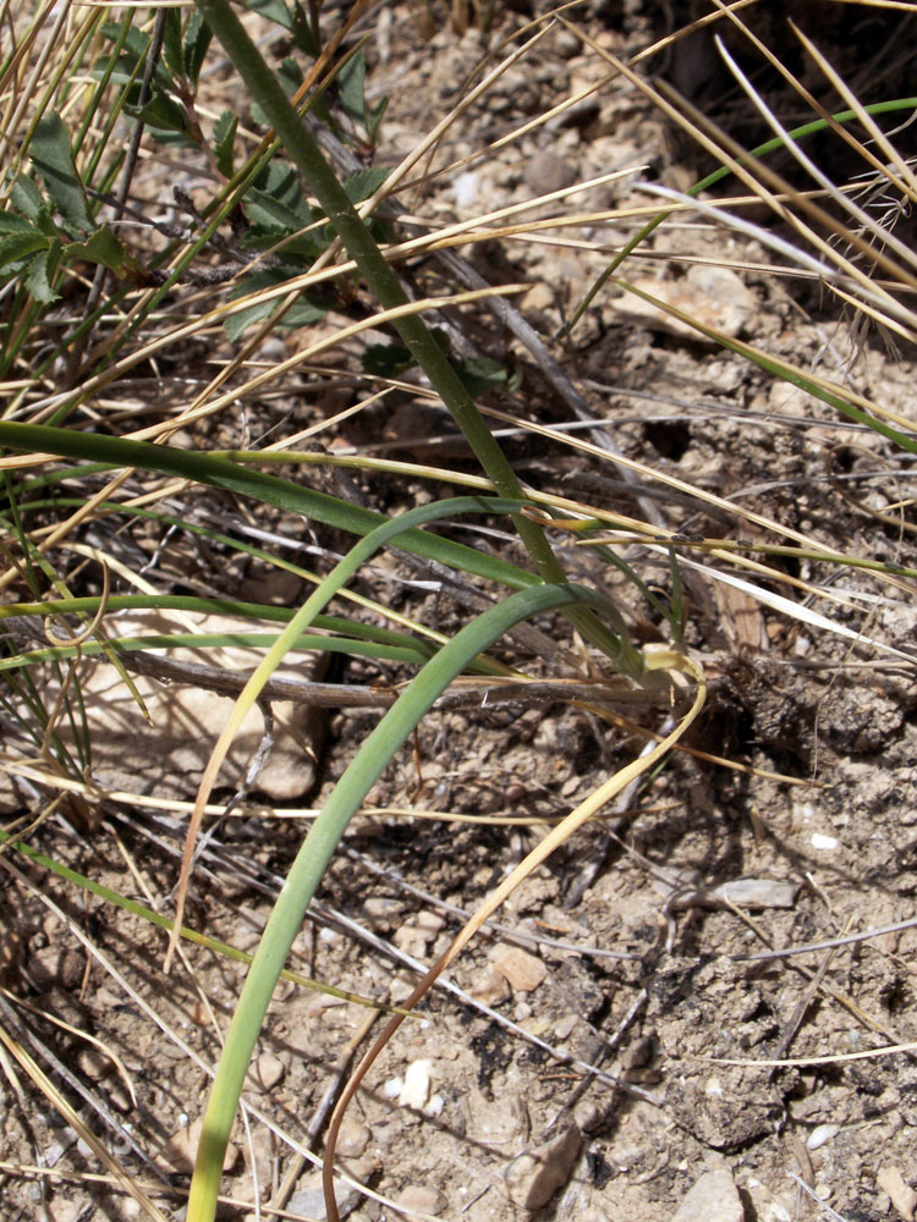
<question>Along the viewing direction, how far away is the rock fragment located at (544,1168)? (Unit: mm)</question>
<answer>About 213 mm.</answer>
<question>What's the camera depth reading for the small twig located at (324,1111)? (Unit: mm)</question>
<answer>About 226 mm.</answer>
